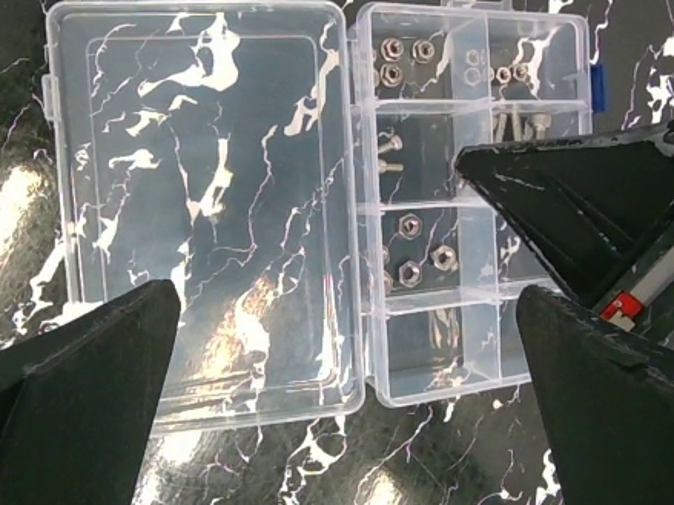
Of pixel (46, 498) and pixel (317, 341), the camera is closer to pixel (46, 498).
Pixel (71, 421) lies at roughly ten centimetres from the camera.
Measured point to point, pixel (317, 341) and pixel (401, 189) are ten centimetres apart.
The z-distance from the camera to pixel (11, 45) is twenty-seven centimetres.
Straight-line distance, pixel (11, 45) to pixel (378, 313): twenty-one centimetres.
